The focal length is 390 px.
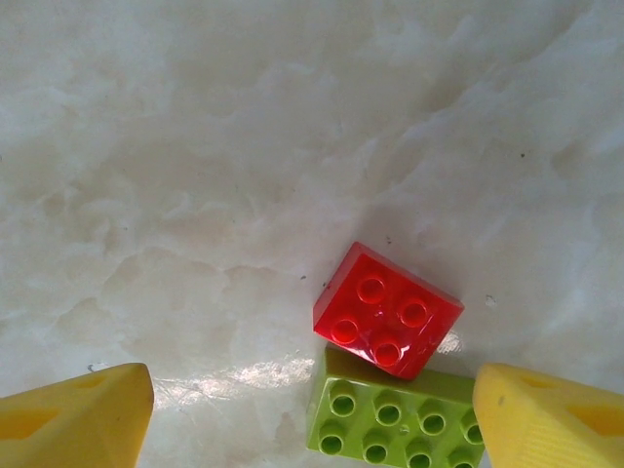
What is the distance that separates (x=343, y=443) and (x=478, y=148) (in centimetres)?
11.3

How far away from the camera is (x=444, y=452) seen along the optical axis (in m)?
0.14

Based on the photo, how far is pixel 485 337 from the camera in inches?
5.89

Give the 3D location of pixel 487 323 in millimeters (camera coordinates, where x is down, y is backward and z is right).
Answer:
(33, -148, 68)

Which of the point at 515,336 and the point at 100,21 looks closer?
the point at 100,21

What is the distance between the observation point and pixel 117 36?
0.13m

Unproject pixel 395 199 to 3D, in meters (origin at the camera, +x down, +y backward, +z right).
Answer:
(-0.014, -0.139, 0.030)

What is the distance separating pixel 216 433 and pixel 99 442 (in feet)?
0.31

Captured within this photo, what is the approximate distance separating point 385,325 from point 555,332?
0.07 metres

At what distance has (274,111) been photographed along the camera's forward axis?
13.2cm

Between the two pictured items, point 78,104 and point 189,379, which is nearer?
point 78,104

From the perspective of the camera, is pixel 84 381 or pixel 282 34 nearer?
pixel 84 381

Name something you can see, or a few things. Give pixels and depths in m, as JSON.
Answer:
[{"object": "table", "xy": [195, 146], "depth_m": 0.135}, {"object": "small red square brick", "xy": [387, 310], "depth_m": 0.126}, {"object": "green brick", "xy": [400, 417], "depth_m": 0.129}]

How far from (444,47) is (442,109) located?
2.0 cm

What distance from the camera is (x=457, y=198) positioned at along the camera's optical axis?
13.9 cm

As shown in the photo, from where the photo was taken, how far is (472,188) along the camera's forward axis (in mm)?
138

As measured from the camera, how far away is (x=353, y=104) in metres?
0.13

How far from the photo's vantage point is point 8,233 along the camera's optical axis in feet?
0.46
